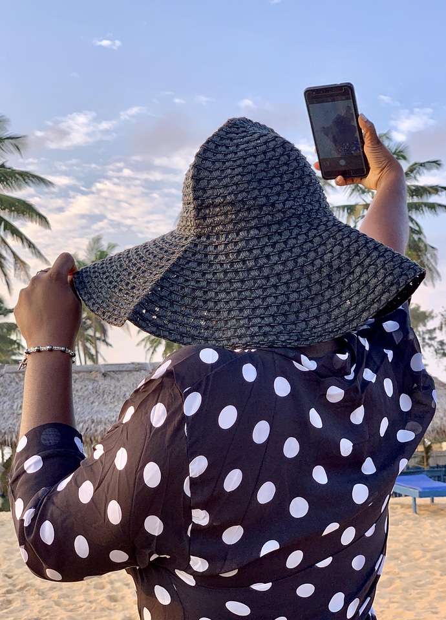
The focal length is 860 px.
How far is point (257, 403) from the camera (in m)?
0.933
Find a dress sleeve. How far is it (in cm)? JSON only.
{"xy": [105, 490], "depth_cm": 91.8}
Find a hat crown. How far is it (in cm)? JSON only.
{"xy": [247, 181], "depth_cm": 102.1}
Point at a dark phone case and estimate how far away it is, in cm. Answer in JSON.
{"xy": [353, 99], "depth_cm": 147.8}
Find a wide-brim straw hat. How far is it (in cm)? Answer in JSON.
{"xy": [250, 255], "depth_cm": 100.9}
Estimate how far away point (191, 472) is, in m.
0.910
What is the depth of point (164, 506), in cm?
91.6
